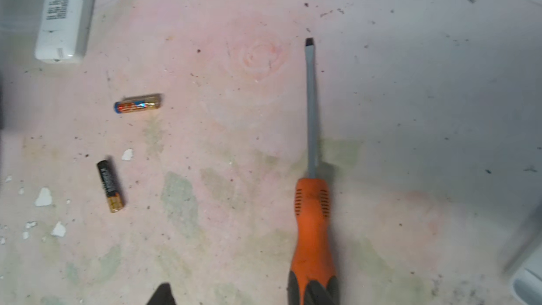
Pulling a blind down over this picture from the top, which disappears first: the orange-gold battery at (x=138, y=105) or the black battery at (x=110, y=193)?

the orange-gold battery

Hooking the black battery at (x=110, y=193) and towing it leftward across the picture would take it which way, away from the centre or toward the centre?

away from the centre

Is the statement 'the orange-gold battery at (x=138, y=105) is to the left of the gripper, as the camera sees it' false or true?

true

If this photo were printed on thin paper, held up to a light and viewed from the back, on which side would the orange-gold battery at (x=138, y=105) be: right or left?

right

